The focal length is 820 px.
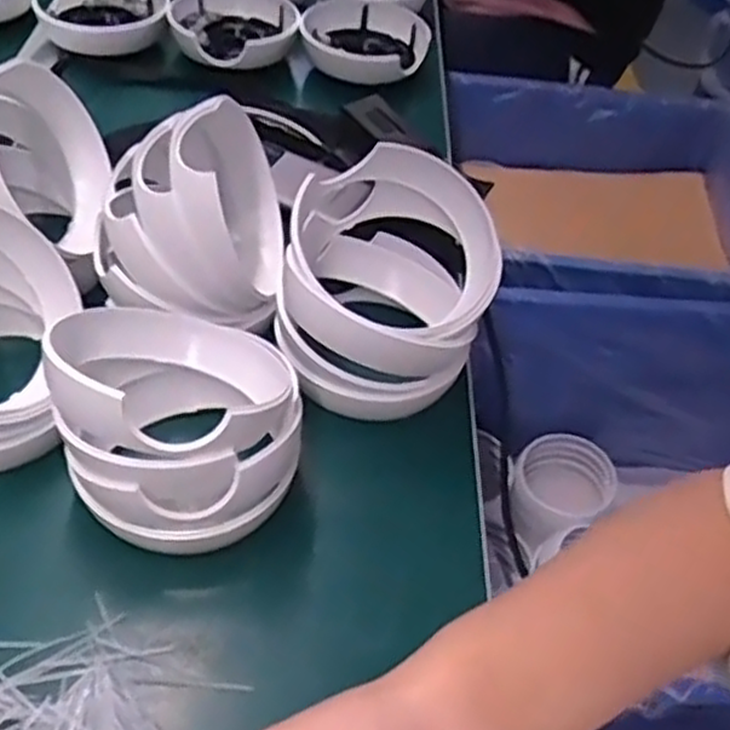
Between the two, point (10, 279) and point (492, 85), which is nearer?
point (10, 279)

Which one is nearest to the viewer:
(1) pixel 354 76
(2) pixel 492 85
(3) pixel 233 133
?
(3) pixel 233 133

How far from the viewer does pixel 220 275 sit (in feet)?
1.456

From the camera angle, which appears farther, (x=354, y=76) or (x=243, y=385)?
(x=354, y=76)

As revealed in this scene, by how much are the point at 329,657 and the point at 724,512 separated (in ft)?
0.620

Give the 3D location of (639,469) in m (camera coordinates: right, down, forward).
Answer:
(0.342, 0.130, 1.027)

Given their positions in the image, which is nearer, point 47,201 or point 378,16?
point 47,201

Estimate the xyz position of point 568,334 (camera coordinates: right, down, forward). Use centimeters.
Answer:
(21.2, -3.1, 85.6)

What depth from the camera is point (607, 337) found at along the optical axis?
2.819 feet

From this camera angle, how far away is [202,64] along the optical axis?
0.729 m

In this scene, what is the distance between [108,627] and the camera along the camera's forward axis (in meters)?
0.374

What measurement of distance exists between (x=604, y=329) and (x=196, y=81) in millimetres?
470

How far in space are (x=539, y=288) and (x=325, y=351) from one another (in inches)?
17.85

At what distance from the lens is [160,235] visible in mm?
437

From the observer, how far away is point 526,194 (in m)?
1.362

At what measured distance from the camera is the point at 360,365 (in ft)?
1.434

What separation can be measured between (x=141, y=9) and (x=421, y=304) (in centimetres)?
45.6

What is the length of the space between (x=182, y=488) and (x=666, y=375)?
683 mm

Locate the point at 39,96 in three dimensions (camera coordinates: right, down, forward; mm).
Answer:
(-205, -169, 508)

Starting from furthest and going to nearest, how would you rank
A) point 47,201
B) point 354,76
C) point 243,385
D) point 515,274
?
point 515,274 > point 354,76 > point 47,201 > point 243,385

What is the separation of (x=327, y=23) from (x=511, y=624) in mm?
704

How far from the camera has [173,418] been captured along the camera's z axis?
18.52 inches

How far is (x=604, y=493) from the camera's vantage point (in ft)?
3.044
